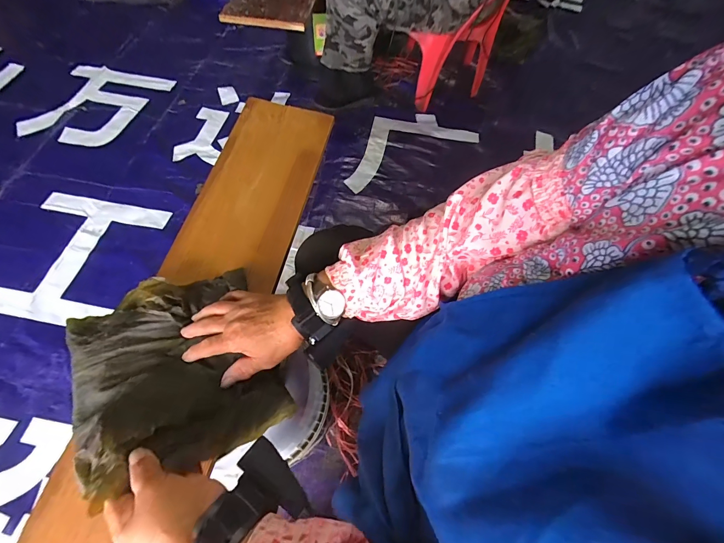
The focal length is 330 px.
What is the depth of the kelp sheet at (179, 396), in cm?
37.5
